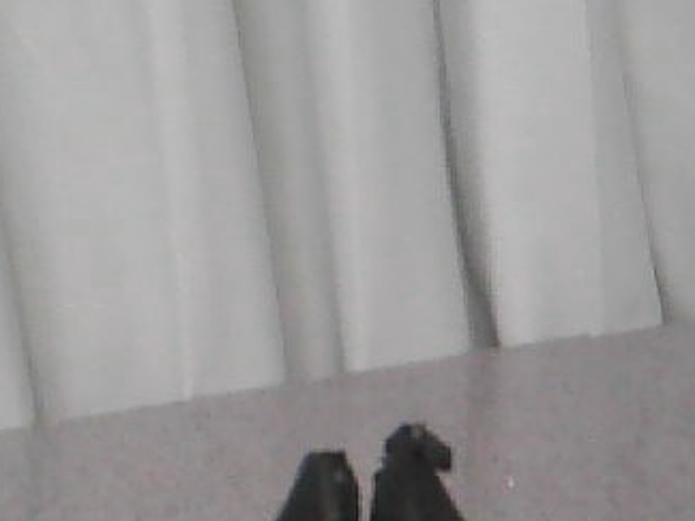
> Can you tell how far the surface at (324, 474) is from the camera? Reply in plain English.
The camera is 104 millimetres from the surface at (324, 474).
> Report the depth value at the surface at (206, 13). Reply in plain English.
630 millimetres.
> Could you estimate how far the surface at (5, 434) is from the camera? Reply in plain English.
Estimated at 646 millimetres.
